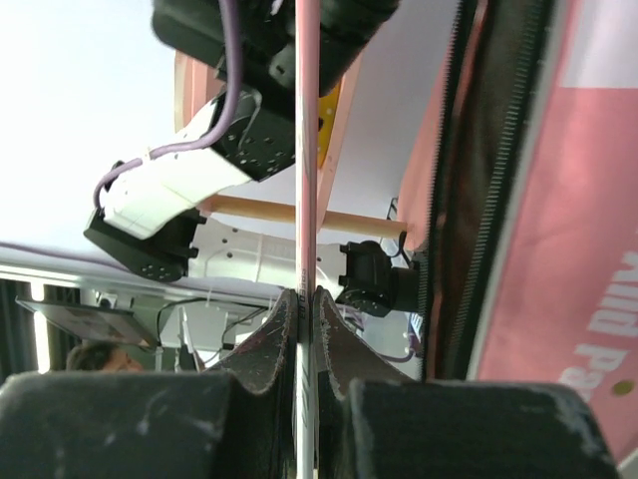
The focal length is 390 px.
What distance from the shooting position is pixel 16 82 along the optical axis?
2.218 ft

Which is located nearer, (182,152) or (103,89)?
(182,152)

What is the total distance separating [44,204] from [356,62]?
2.330 ft

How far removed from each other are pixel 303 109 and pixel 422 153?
545mm

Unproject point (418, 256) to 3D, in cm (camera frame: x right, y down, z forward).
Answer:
(15.6, 2.2, 61.6)

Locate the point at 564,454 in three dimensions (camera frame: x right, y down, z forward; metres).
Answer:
(0.020, 0.017, 0.031)

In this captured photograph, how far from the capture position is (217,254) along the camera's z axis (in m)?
0.47

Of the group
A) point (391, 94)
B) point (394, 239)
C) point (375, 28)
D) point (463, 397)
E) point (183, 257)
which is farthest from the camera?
point (391, 94)

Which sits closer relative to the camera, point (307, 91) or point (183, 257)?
point (307, 91)

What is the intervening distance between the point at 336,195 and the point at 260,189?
0.526ft

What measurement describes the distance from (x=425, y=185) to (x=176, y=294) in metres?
0.60

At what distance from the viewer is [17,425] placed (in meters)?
0.03

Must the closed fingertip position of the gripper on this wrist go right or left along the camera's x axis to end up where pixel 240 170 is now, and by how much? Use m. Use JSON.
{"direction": "left", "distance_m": 0.059}

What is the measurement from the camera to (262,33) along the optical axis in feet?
0.75

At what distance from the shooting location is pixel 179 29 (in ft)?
0.75

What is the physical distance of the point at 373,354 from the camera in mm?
87

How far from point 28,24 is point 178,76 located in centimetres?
39.4

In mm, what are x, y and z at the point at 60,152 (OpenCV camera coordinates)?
(-495, -174, 740)

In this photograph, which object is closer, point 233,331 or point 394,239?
point 394,239

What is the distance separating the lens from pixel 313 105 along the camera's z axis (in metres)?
0.12

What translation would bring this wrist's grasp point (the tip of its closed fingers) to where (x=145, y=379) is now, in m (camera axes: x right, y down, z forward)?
(-0.012, -0.008, -0.115)

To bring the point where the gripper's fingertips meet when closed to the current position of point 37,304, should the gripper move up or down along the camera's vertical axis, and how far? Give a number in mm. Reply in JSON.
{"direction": "down", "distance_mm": 95}

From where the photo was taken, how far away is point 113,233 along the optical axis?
40.2 centimetres

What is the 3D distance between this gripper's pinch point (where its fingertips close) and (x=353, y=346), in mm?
60

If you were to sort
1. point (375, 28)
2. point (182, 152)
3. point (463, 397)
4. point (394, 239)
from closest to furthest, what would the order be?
point (463, 397)
point (375, 28)
point (182, 152)
point (394, 239)

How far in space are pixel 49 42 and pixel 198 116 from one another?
538mm

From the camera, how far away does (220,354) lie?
0.90 metres
